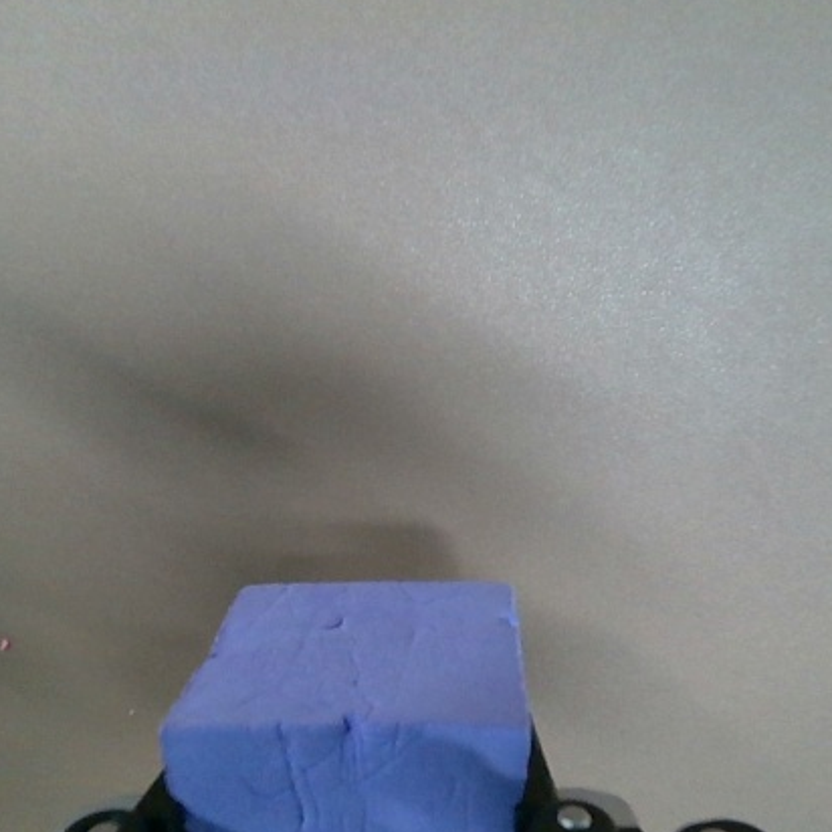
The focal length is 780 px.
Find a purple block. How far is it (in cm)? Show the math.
Pixel: (346, 738)
Endpoints: (164, 761), (526, 761)
Span in pixels = 526 - 164 = 362 px
Actual span ≈ 6.3 cm
Depth = focal length * actual span / span in pixels = 780 * 6.3 / 362 = 13.6 cm
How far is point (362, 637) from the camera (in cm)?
16.0
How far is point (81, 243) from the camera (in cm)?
20.7
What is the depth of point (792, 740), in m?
0.226
